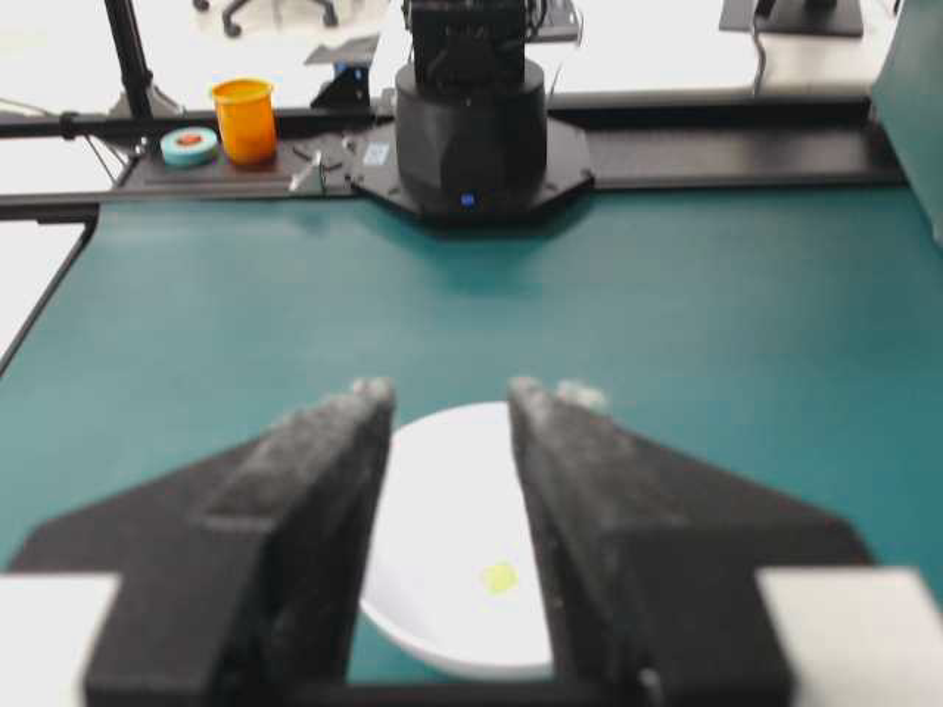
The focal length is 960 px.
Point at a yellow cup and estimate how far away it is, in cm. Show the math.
Location: (243, 99)
Opposite edges: (219, 124), (272, 119)
Span in pixels = √((272 − 219)² + (124 − 119)²) = 53 px
True span ≈ 4.7 cm
Depth = focal length × true span ÷ span in pixels = 960 × 4.7 ÷ 53 = 85.1 cm
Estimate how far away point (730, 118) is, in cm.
94.8
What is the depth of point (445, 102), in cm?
71.6
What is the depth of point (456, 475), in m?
0.475
